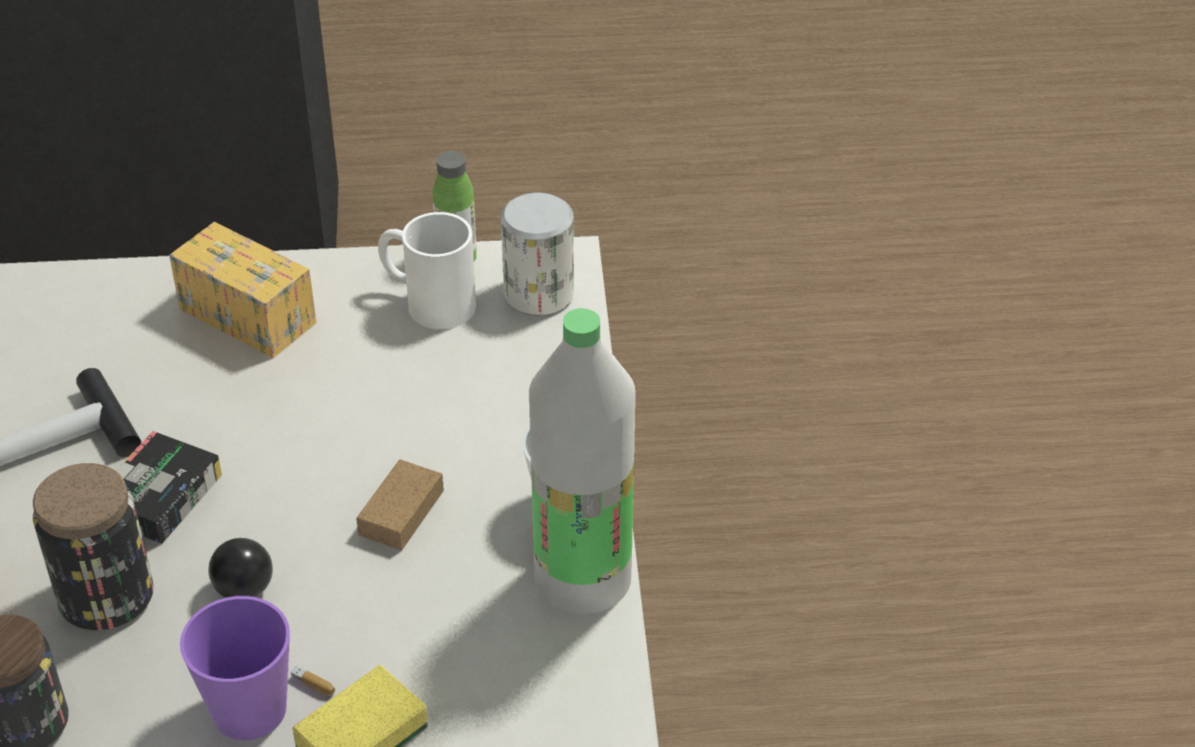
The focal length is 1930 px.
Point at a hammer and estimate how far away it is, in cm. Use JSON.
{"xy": [77, 423], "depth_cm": 186.4}
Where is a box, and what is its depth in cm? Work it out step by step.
Position in the image: (244, 288)
Opposite edges: (174, 252), (312, 324)
Size in pixels = √((312 − 174)² + (324 − 252)²) = 156 px
Real size ≈ 15.7 cm
Distance = focal length × real size ÷ size in pixels = 1930 × 15.7 ÷ 156 = 194.2 cm
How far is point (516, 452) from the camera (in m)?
1.866
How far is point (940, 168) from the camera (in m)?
3.713
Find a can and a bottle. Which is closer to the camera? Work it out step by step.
Can: pixel (538, 253), depth ≈ 194.8 cm
Bottle: pixel (582, 471), depth ≈ 159.4 cm
Compare the depths: 159.4 < 194.8
Answer: bottle
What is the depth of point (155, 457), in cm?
182.1
